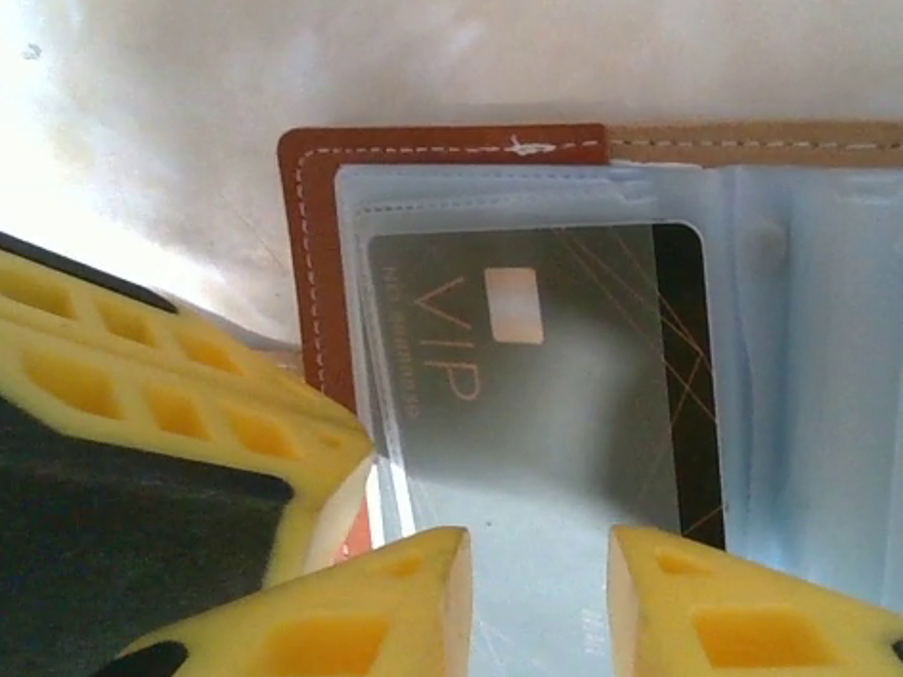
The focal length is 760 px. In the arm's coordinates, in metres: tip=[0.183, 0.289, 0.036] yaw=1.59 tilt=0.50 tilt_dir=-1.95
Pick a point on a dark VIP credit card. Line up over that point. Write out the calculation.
Dark VIP credit card: at (546, 350)
Going straight down, the gripper lands at: (591, 497)
Error right in the picture ≈ -0.008 m
Error up in the picture ≈ 0.021 m
Picture right, in the arm's axes = (cos(yaw), sin(yaw)) = (cos(1.59), sin(1.59)) = (-0.019, 1.000)
Picture up, in the arm's axes = (-sin(yaw), cos(yaw)) = (-1.000, -0.019)
Move = error right × picture right + error up × picture up = -0.008 × (-0.019, 1.000) + 0.021 × (-1.000, -0.019) = (-0.021, -0.008) m
Goal = tip + move = (0.183, 0.289) + (-0.021, -0.008) = (0.162, 0.281) m
Length of the move = √((-0.021)² + (-0.008)²) = 0.022 m
Already lined up (within 0.02 m)? 0.022 ≥ 0.02, so no
